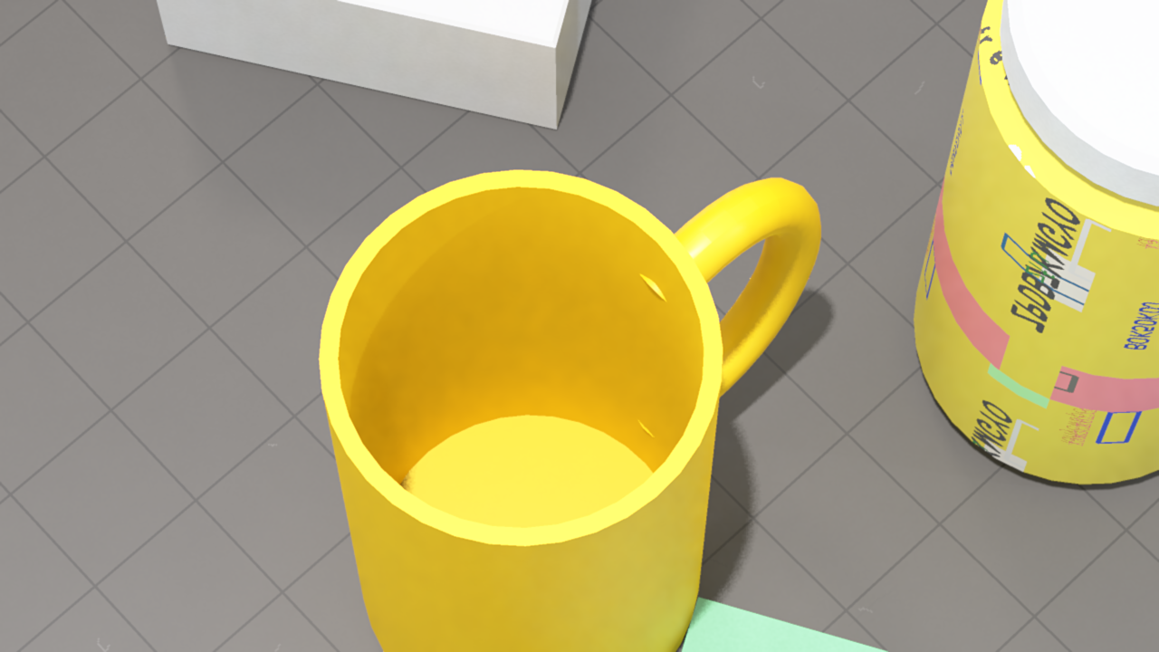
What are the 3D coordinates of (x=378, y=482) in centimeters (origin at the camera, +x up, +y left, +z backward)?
(-2.5, 3.2, -54.6)

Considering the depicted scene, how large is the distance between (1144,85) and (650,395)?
12.8cm

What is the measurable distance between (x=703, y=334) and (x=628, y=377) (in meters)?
0.075

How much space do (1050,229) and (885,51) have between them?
0.144m

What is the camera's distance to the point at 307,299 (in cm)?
68.0

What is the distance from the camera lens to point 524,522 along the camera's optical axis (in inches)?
25.93

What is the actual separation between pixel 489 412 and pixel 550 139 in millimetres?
64

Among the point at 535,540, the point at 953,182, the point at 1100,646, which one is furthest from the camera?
the point at 1100,646

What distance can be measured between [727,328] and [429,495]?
0.069m

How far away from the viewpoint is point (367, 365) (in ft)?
1.940

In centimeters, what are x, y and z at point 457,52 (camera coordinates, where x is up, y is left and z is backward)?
(5.4, 2.4, -67.1)

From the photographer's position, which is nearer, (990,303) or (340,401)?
(340,401)

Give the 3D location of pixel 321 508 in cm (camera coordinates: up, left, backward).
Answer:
(-3.6, 5.0, -66.4)

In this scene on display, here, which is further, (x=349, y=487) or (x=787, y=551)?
(x=787, y=551)

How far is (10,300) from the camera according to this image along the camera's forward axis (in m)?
0.680

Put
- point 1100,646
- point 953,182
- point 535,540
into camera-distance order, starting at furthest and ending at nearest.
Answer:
point 1100,646 → point 953,182 → point 535,540

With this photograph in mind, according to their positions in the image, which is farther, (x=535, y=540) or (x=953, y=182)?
(x=953, y=182)

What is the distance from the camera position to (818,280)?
68.2 centimetres

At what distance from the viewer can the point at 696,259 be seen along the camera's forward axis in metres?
0.578

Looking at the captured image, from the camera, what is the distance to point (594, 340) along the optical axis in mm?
622

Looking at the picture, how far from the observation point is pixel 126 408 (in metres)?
0.672

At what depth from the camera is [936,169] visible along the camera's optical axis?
2.267ft

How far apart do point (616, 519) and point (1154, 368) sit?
0.114 metres
